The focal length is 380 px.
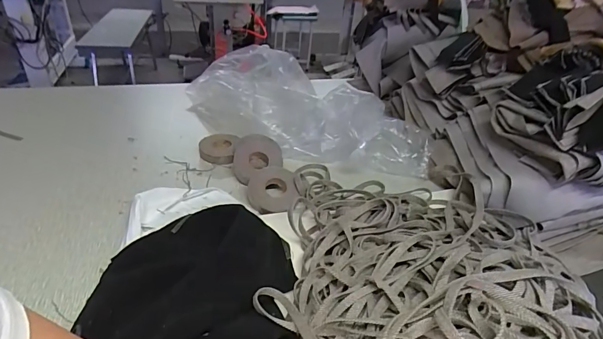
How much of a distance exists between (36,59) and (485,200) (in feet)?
7.839

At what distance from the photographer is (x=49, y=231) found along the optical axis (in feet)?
1.920

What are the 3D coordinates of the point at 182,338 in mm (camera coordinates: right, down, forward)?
(-134, 189, 423)

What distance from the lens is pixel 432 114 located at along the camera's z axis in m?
0.867

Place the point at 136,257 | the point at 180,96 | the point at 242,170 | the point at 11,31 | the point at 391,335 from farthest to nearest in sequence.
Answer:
the point at 11,31 > the point at 180,96 > the point at 242,170 > the point at 136,257 > the point at 391,335

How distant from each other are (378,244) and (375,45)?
703mm

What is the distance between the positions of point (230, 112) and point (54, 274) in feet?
1.541

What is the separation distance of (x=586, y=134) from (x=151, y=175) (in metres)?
0.712

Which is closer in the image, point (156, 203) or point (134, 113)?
point (156, 203)

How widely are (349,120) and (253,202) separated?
0.861 ft

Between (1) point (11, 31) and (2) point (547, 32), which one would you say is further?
(1) point (11, 31)

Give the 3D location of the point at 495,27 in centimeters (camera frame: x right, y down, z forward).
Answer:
(40.0, -29.4, 77.8)

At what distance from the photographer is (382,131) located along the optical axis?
763 millimetres

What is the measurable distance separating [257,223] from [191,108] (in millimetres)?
486

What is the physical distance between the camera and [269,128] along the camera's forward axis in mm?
827

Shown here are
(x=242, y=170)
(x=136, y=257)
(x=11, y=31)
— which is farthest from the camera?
(x=11, y=31)

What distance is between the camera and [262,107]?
0.815m

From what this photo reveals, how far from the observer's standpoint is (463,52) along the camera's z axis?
0.790m

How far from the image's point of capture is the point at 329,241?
52.5 centimetres

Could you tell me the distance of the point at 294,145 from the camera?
79.3 centimetres

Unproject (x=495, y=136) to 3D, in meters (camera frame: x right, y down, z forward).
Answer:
(0.336, -0.058, 0.654)

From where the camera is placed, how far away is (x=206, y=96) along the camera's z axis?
93.0 cm

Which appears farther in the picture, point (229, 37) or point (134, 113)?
point (229, 37)
